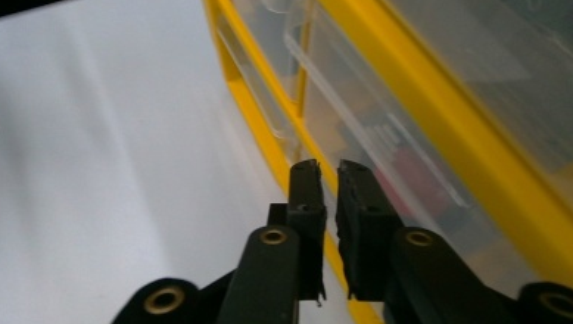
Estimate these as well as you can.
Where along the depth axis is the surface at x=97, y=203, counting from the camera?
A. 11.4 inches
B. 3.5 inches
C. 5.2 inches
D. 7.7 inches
A.

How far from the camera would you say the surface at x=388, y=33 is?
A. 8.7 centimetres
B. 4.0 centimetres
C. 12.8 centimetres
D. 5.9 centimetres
A.

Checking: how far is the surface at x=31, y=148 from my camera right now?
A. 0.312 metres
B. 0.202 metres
A.

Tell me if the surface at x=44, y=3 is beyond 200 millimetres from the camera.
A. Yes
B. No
A.

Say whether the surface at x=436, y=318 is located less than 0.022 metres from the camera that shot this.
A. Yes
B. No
B.

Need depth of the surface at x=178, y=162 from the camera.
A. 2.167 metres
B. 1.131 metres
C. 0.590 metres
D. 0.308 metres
D.

